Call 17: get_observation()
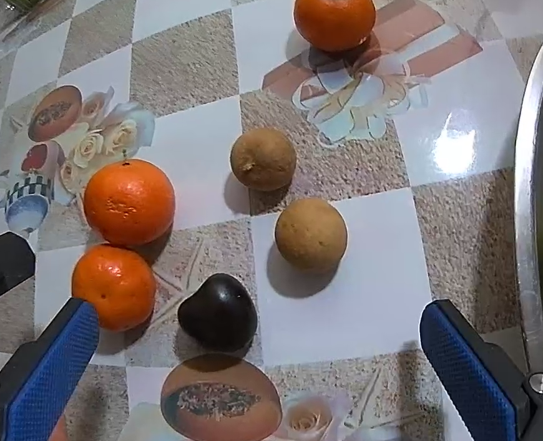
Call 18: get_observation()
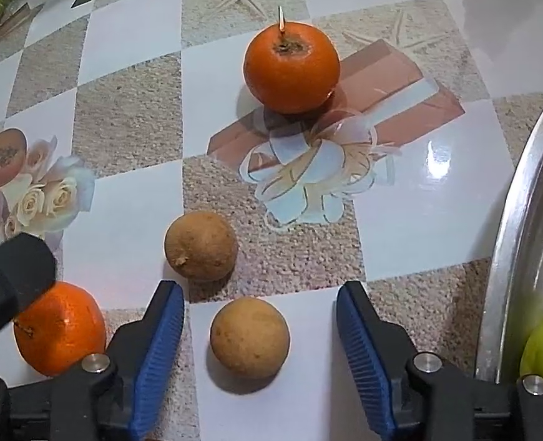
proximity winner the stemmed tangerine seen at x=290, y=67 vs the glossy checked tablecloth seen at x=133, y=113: the stemmed tangerine
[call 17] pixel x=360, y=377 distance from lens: 5 inches
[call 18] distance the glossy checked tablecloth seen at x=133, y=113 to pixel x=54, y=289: 4 inches
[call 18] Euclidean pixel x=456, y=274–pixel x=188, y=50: 6 inches
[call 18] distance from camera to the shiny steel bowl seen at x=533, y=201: 4 inches
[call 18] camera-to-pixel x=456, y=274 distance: 5 inches
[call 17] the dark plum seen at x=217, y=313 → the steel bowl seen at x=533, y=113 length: 5 inches
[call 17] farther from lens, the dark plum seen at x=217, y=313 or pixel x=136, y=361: pixel x=136, y=361
